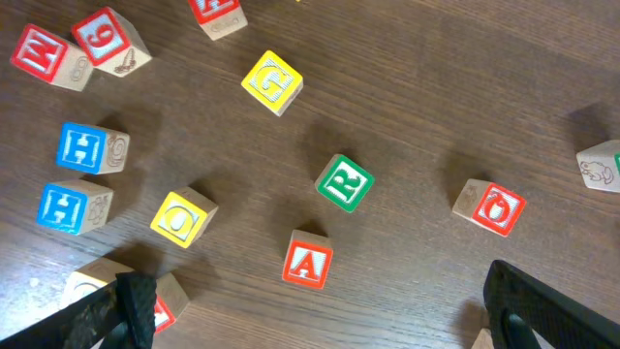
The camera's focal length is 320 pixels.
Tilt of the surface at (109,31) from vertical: 89 degrees
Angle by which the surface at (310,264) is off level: 1 degree
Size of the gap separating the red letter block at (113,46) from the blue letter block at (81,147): 4cm
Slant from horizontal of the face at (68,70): 86 degrees
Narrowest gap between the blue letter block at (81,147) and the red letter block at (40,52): 3cm
